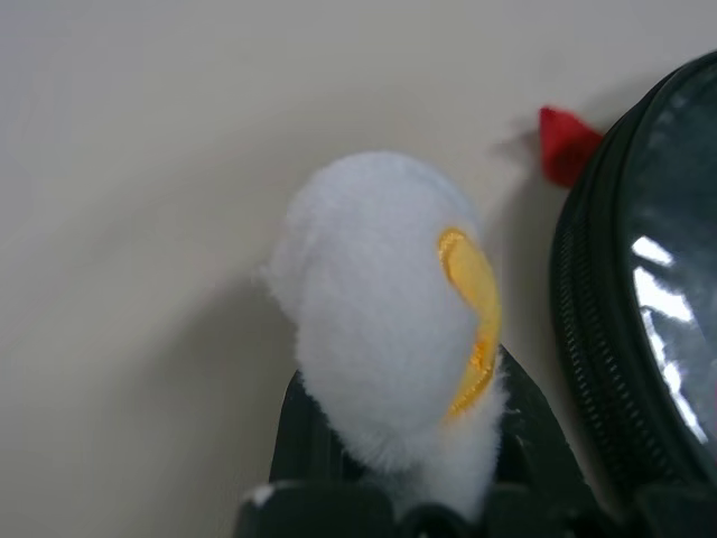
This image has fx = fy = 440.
Query: Can the camera see the small white-and-yellow plush charm right now?
Result: yes
Query: which of the surface at x=624, y=415 and the surface at x=521, y=108 does the camera see from farther away
Use a full sentence.
Result: Of the pair the surface at x=624, y=415 and the surface at x=521, y=108, the one farther out is the surface at x=521, y=108.
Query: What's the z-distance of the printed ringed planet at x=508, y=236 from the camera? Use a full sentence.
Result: This image doesn't seem to have a printed ringed planet in it.
